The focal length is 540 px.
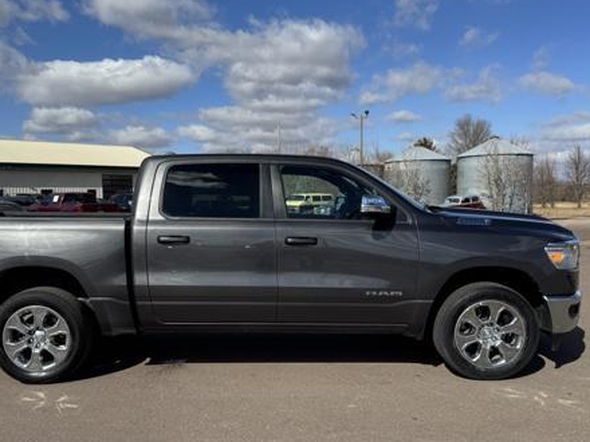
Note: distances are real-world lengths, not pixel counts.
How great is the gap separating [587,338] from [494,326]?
7.04 feet

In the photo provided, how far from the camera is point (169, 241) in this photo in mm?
4445

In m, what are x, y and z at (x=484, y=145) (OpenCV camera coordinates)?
(15.69, -6.26, 46.34)

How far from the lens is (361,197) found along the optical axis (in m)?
4.81

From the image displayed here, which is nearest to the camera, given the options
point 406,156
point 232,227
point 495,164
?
point 232,227

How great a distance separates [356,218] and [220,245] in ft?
3.93

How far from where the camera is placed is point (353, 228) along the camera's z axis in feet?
15.1

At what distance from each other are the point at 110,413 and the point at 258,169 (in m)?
2.33

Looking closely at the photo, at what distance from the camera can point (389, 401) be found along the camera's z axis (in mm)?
4209

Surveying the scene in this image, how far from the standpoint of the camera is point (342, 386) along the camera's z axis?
14.7 ft

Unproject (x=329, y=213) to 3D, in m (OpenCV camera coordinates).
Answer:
(0.29, -0.06, 4.77)

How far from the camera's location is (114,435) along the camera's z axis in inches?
138

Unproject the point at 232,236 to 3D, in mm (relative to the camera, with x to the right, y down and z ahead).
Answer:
(-529, 131, 4497)

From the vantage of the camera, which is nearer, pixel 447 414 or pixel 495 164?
pixel 447 414

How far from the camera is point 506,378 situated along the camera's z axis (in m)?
4.76

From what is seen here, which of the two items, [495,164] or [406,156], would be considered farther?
[406,156]

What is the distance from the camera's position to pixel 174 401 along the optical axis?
4100mm

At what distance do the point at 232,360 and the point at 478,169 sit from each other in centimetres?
4244

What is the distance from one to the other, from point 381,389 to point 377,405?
344 millimetres

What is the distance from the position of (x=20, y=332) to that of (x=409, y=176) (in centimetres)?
3670

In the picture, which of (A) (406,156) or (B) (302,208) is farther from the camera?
(A) (406,156)

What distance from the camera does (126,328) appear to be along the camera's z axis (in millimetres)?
4540

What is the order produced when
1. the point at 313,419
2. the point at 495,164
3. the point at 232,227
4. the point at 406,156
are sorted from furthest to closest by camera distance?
the point at 406,156 → the point at 495,164 → the point at 232,227 → the point at 313,419
